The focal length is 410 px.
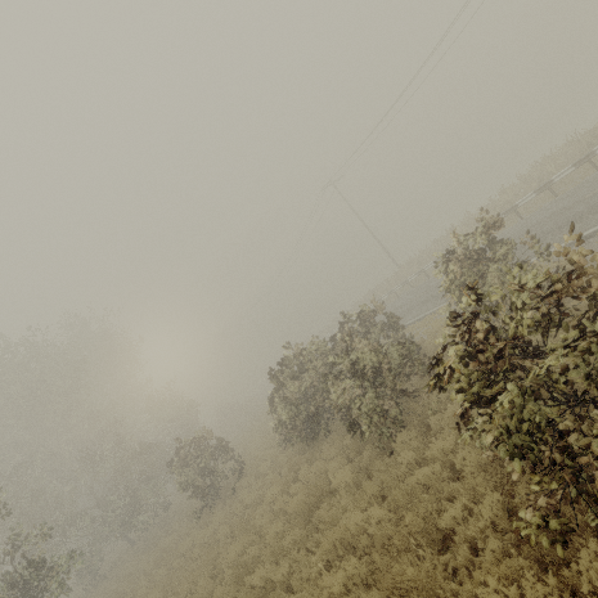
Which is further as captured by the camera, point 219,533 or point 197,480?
point 197,480

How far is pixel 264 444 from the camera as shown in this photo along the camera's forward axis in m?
21.2

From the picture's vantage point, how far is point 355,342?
1164 centimetres

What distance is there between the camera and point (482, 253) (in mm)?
11462

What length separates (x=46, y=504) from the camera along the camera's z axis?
22684 millimetres

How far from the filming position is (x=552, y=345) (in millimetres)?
4858

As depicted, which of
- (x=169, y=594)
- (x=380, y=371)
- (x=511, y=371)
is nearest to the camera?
(x=511, y=371)

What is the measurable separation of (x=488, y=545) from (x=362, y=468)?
5837 millimetres

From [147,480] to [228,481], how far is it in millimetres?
7554

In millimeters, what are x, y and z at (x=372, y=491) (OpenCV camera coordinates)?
(1505, 4009, 8213)

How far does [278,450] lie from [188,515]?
6502 mm

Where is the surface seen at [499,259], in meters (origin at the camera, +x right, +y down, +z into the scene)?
(4.68, -0.86, 10.14)

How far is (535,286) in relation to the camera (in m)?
4.43

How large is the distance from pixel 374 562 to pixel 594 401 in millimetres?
4561

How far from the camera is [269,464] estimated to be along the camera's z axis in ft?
56.3

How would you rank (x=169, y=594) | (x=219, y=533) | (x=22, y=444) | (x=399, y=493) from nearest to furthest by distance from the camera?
(x=399, y=493), (x=169, y=594), (x=219, y=533), (x=22, y=444)

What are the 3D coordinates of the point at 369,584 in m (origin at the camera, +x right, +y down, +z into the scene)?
(1.21, 4.92, 6.65)

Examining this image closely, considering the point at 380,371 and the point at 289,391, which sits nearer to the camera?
the point at 380,371

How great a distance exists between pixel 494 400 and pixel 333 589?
4.21 m

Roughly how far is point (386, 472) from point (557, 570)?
4.02m

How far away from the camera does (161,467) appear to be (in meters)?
29.4
